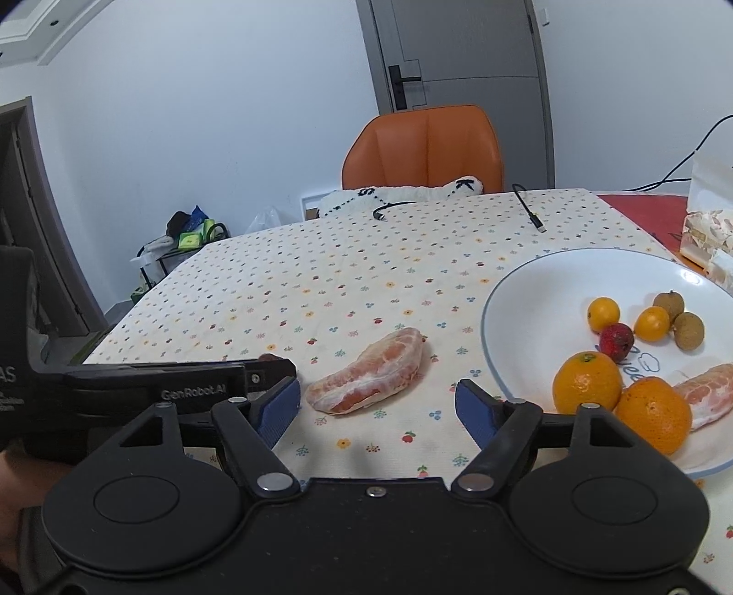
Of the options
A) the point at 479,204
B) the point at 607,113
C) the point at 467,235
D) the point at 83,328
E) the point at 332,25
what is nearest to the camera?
the point at 467,235

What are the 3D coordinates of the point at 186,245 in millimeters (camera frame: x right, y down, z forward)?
(-1069, -320, 1698)

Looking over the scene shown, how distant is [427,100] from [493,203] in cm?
128.6

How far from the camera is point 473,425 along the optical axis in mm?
110

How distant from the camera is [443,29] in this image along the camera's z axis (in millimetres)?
1255

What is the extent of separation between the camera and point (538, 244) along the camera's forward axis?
1.146 feet

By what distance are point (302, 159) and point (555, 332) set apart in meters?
1.731

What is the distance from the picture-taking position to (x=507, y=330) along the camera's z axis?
0.200 meters

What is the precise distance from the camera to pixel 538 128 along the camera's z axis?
1.480 metres

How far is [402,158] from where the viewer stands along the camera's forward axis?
3.086 ft

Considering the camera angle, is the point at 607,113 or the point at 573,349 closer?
the point at 573,349

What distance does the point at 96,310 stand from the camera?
2099mm

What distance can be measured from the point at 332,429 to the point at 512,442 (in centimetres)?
14.5

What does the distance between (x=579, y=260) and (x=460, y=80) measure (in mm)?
1591

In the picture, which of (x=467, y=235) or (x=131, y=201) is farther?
(x=131, y=201)

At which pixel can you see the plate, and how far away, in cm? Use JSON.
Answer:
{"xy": [518, 298], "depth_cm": 22.1}

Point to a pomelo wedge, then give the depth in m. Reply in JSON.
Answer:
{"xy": [369, 373], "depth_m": 0.205}

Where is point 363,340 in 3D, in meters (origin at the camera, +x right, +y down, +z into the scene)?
(-0.010, 0.030, 0.265)

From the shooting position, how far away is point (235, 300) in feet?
1.208
